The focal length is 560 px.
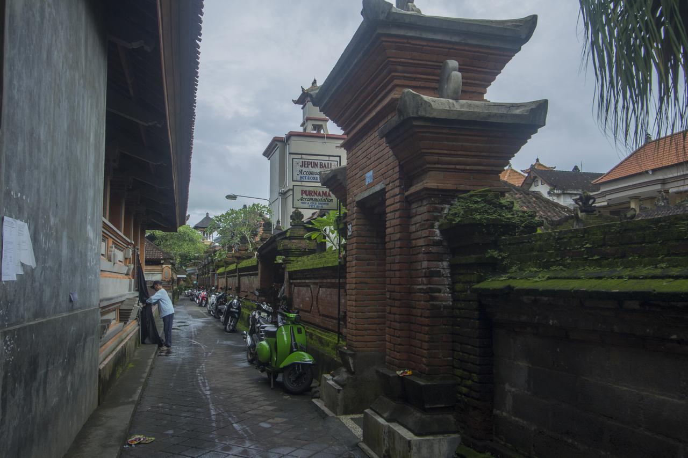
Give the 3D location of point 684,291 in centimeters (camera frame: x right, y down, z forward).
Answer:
(162, 30, 264)

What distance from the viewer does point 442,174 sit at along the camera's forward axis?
17.2ft

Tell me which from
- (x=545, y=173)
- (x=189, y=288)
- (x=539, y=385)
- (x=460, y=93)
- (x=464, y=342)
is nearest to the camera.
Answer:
(x=539, y=385)

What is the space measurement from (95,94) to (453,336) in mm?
4232

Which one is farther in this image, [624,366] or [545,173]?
[545,173]

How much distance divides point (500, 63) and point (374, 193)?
1.94 m

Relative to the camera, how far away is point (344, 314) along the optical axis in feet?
27.5

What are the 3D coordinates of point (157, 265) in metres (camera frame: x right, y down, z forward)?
(-11.80, 2.31, 35.09)

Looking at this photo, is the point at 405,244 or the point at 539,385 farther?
the point at 405,244

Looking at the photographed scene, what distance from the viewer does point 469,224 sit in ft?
15.4

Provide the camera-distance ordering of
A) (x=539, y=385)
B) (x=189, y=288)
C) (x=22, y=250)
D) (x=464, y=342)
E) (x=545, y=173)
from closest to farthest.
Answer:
1. (x=22, y=250)
2. (x=539, y=385)
3. (x=464, y=342)
4. (x=545, y=173)
5. (x=189, y=288)

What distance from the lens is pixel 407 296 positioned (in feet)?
18.2

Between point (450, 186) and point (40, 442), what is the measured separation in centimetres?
387

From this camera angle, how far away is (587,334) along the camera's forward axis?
138 inches

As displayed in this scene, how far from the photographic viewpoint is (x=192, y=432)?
248 inches

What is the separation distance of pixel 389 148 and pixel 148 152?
4.92 m

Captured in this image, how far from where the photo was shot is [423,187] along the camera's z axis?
5191mm

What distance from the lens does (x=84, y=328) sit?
5.40m

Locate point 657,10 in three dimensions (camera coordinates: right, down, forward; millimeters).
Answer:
(1640, -1146, 2910)

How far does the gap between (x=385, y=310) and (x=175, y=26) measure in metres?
3.94

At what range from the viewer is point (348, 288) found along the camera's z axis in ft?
23.2

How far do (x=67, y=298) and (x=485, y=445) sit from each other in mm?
3645

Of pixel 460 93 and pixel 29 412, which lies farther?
pixel 460 93
